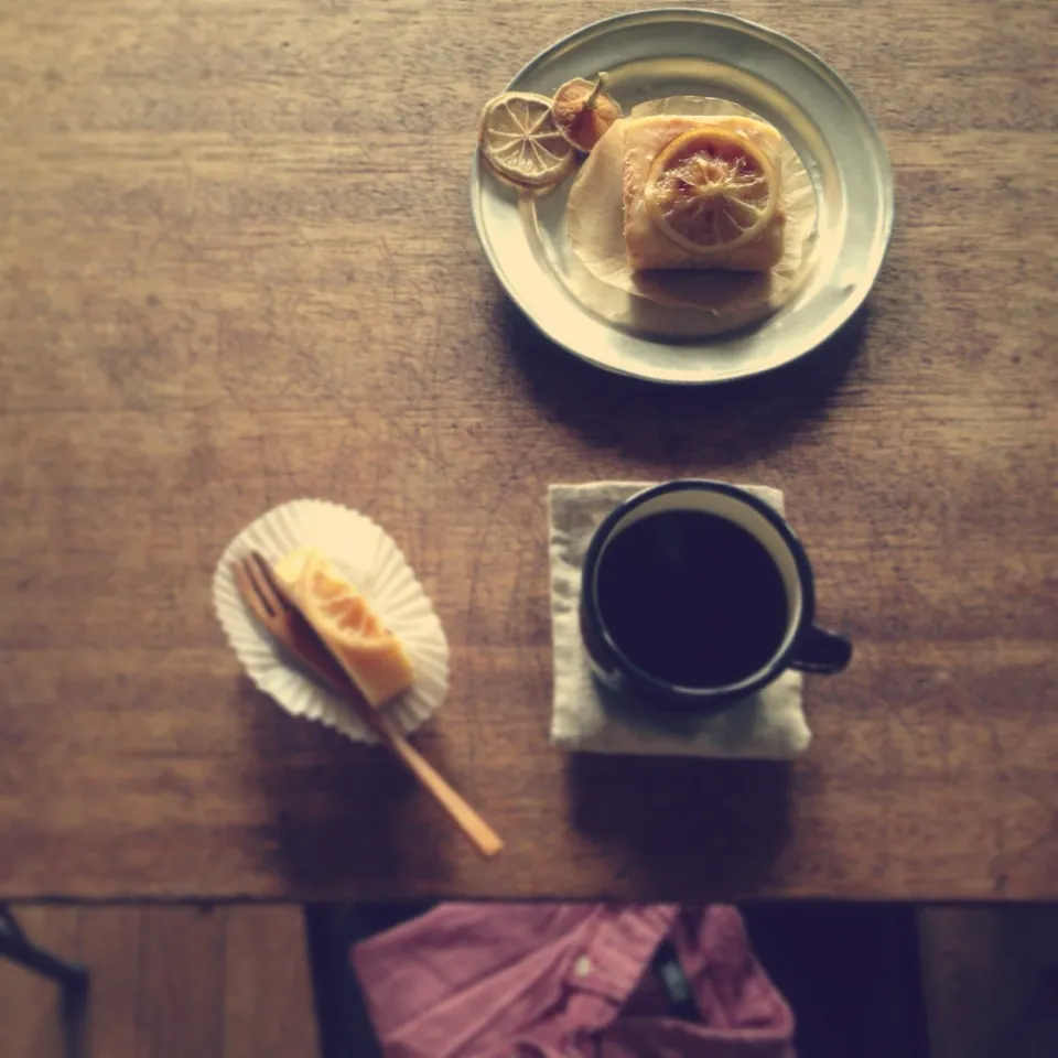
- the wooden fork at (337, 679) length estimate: 151 mm.
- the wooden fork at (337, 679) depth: 629 mm.
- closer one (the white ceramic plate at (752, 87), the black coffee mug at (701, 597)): The black coffee mug.
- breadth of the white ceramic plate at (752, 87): 177 mm.
